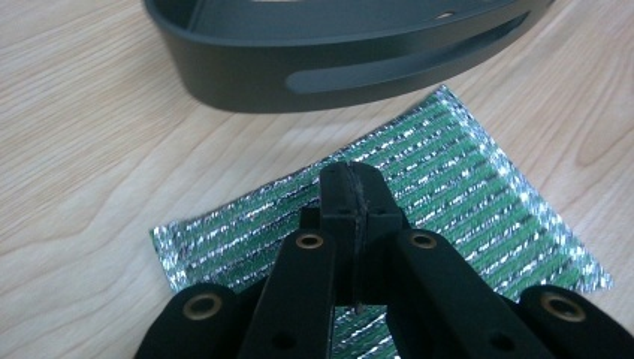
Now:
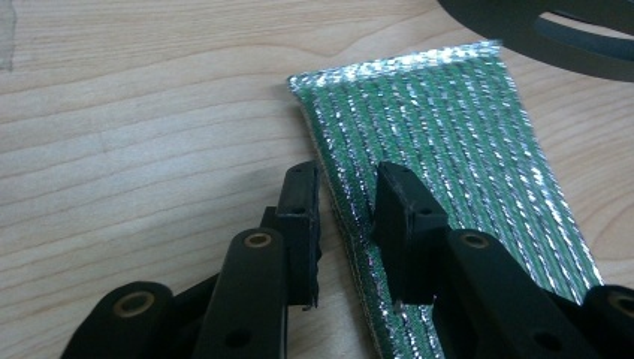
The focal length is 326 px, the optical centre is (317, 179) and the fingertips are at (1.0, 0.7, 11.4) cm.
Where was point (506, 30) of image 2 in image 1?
[267, 101]
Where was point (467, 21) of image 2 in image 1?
[224, 103]
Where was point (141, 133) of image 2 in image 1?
out of view
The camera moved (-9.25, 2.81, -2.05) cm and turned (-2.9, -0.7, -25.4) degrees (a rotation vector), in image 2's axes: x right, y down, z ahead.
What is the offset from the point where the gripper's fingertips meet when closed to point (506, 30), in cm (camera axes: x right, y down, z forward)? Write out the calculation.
In image 1: (267, 101)
Lens distortion: small
With the camera's turn undone = (267, 101) rotated by (2.9, 0.7, 25.4) degrees = (313, 71)
Parallax in x = 313 − 506 = -193 px
Pixels from centre = 313 − 317 = -4 px
Depth = (focal length × move right − pixels from centre × move ahead) / parallax = (326 × (-9.25) − (-4) × (-2.05)) / (-193) = (-3015.5 − 8.2) / (-193) = -3023.7 / (-193) = 15.7 cm
Right of the camera ≈ 9.2 cm
Down from the camera ≈ -7.3 cm
From the fingertips = (right, down, depth) − fingertips = (9.2, -7.3, 15.7) − (1.0, 0.7, 11.4) = (8.2, -8.0, 4.3) cm
Would the fingertips close on that exact spot? no
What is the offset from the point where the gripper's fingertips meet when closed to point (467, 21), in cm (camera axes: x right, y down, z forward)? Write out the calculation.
In image 1: (224, 103)
Lens distortion: small
With the camera's turn undone = (224, 103) rotated by (2.9, 0.7, 25.4) degrees = (272, 54)
Parallax in x = 272 − 467 = -195 px
Pixels from centre = 272 − 317 = -45 px
Depth = (focal length × move right − pixels from centre × move ahead) / parallax = (326 × (-9.25) − (-45) × (-2.05)) / (-195) = (-3015.5 − 92.25) / (-195) = -3107.75 / (-195) = 15.9 cm
Right of the camera = (x − centre x) × depth / focal length = (467 − 317) × 15.9 / 326 = 7.3 cm
Down from the camera = (y − centre y) × depth / focal length = (21 − 179) × 15.9 / 326 = -7.7 cm
From the fingertips = (right, down, depth) − fingertips = (7.3, -7.7, 15.9) − (1.0, 0.7, 11.4) = (6.3, -8.4, 4.5) cm
Would the fingertips close on that exact spot? no
